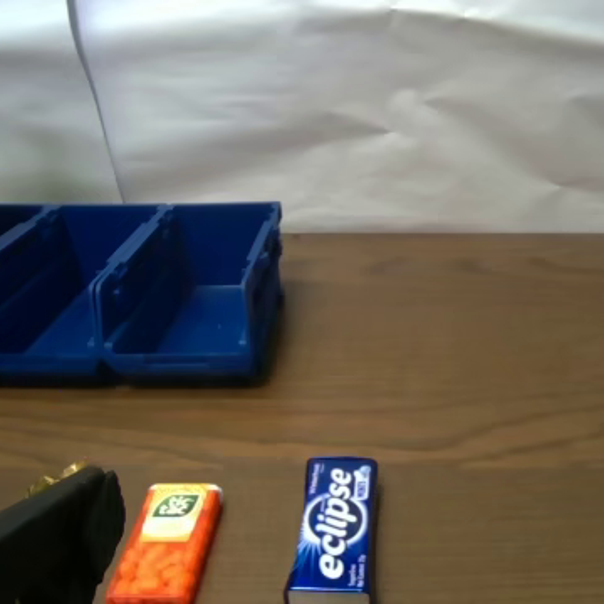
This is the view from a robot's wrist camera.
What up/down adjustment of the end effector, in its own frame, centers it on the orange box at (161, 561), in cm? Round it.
down by 15 centimeters
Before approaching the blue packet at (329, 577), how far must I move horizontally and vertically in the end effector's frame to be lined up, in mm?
left by 24 millimeters; down by 144 millimeters
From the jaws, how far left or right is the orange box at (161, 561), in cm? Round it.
left by 10 centimeters
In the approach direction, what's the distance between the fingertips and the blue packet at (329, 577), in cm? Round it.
8 centimeters
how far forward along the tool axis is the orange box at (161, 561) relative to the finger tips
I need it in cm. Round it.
9 centimeters
